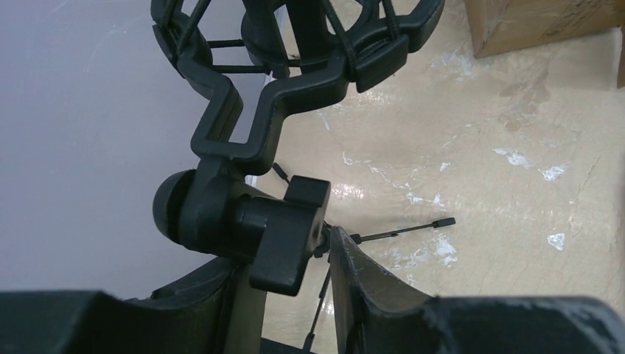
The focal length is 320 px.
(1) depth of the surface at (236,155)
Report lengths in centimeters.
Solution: I'd say 11.3 cm.
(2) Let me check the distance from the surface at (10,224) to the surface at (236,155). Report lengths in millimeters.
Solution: Roughly 582 mm in a straight line.
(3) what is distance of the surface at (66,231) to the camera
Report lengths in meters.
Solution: 0.459 m, roughly.
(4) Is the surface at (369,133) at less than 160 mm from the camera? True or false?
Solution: false
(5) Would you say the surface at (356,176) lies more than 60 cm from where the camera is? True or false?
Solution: false
